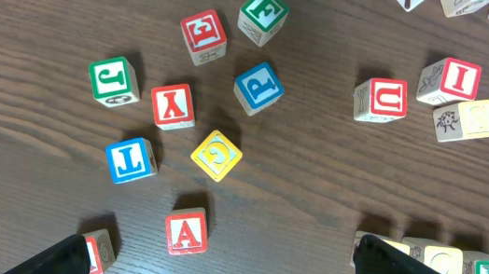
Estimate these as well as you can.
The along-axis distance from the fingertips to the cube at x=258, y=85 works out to 16.6 centimeters.
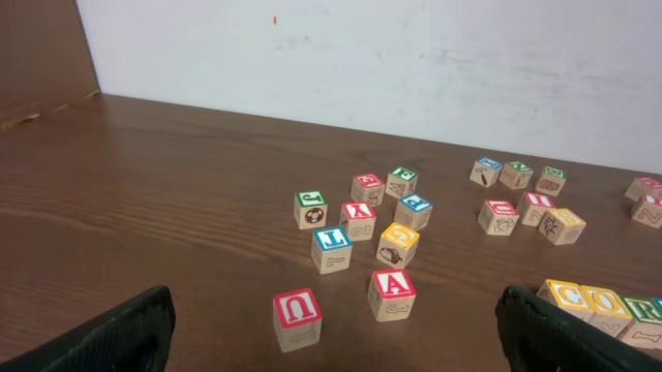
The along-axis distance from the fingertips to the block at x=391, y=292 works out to 13.5 centimeters.
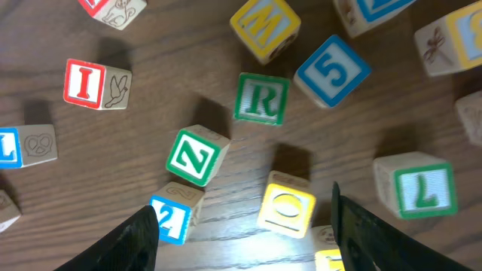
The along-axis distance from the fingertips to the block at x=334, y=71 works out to 6.7 centimeters.
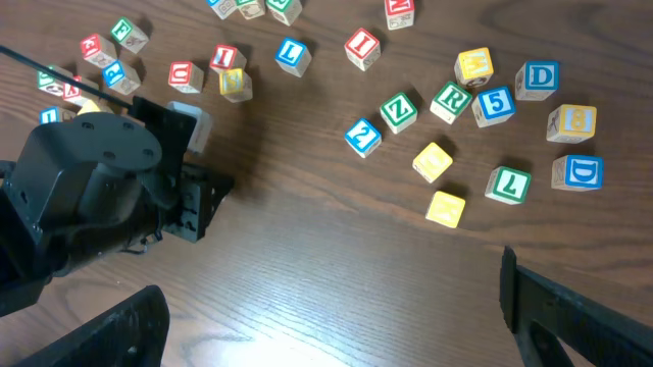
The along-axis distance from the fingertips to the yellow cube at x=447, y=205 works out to 22.6 centimeters.
